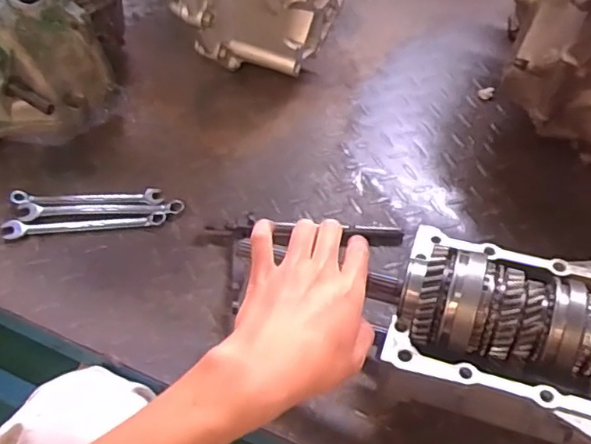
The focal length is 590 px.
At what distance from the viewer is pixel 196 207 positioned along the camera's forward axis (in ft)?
2.069

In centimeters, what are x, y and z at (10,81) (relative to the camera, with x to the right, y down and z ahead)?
(-31.5, -15.5, 63.8)

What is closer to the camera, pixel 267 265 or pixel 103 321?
pixel 267 265

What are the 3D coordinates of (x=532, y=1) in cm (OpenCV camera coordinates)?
(25.5, -23.8, 65.9)

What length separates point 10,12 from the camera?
2.082 ft

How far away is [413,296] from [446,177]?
11.47 inches

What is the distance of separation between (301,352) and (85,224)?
33.5 cm

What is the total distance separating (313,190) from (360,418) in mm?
261

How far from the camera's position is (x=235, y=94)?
0.754m

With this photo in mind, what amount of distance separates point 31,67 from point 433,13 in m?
0.583

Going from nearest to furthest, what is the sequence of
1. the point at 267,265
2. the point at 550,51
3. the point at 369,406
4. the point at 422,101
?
the point at 267,265 → the point at 369,406 → the point at 550,51 → the point at 422,101

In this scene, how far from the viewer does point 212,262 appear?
0.598 meters

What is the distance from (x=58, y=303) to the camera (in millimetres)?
541

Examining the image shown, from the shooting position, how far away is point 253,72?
77.7 cm

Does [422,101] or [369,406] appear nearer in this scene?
[369,406]

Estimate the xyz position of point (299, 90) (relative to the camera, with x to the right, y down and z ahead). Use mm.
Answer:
(4, -168, 763)

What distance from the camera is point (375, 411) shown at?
0.507 m

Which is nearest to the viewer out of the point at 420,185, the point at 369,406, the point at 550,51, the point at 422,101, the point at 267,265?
the point at 267,265

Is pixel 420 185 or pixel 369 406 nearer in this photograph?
pixel 369 406

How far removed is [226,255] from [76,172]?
8.39 inches

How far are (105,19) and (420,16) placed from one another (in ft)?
1.507

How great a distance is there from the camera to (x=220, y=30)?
68.2 centimetres

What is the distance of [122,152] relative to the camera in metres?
0.689
